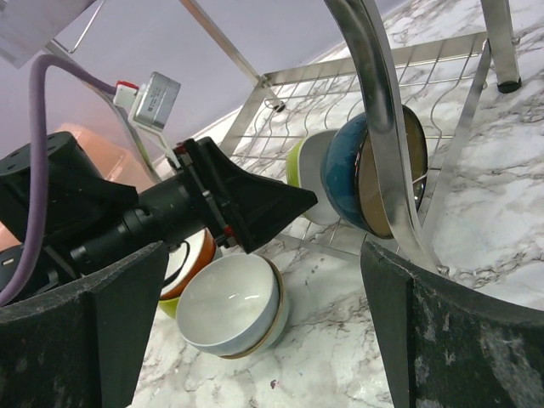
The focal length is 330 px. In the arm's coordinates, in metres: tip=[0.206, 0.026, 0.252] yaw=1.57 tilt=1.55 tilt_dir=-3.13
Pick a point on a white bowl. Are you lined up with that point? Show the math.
White bowl: pixel (227, 305)
Going straight down, the gripper lands at: (420, 361)
Gap right in the picture ≈ -0.186 m
Gap up in the picture ≈ 0.078 m
Picture right, in the arm's axes = (cos(yaw), sin(yaw)) = (cos(1.57), sin(1.57)) = (0.001, 1.000)
Picture up, in the arm's axes = (-sin(yaw), cos(yaw)) = (-1.000, 0.001)
Move = gap right * picture right + gap up * picture up = -0.186 * (0.001, 1.000) + 0.078 * (-1.000, 0.001) = (-0.078, -0.186) m
Goal = tip + move = (0.206, 0.026) + (-0.078, -0.186) = (0.128, -0.160) m
Length of the move = sqrt((-0.078)^2 + (-0.186)^2) = 0.202 m
Lined up (within 0.02 m)? 0.202 >= 0.02, so no
